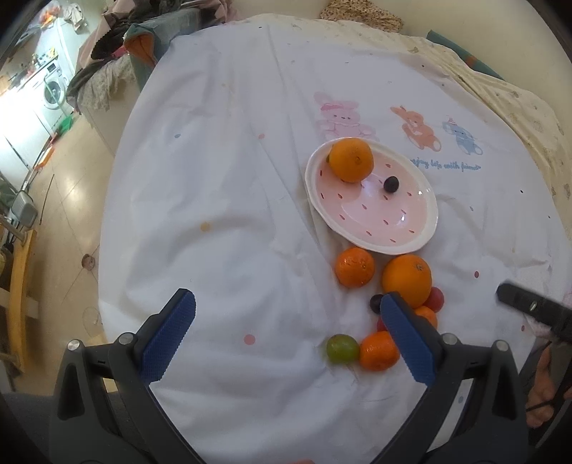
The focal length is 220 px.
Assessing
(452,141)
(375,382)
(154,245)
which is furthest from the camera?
(452,141)

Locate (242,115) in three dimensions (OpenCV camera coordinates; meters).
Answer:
(-0.074, -0.187, 0.324)

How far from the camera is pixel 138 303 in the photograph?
0.591 feet

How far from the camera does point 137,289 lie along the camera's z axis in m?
0.187

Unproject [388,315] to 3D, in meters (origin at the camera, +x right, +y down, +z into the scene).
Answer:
(0.050, 0.043, 0.095)

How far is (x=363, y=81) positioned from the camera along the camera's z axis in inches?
16.95

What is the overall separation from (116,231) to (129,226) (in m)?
0.027

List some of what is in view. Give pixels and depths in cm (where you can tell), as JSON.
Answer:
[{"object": "green fruit", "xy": [342, 348], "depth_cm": 17.9}, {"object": "washing machine", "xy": [54, 89]}, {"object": "dark grape", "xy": [390, 185], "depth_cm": 28.9}, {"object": "pink plate", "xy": [379, 218], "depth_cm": 27.8}, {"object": "white cloth", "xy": [222, 200], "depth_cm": 24.0}]

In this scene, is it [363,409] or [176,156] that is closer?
[363,409]

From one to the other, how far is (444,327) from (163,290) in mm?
323

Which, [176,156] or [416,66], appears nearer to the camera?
[176,156]

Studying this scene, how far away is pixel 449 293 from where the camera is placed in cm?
22.2

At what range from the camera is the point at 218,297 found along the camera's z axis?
193 mm

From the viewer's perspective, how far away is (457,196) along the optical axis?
11.71 inches

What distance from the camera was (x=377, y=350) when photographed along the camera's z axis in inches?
6.60

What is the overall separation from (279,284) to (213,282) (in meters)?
0.064

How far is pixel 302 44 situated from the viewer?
491 millimetres

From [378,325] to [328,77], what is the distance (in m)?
0.502
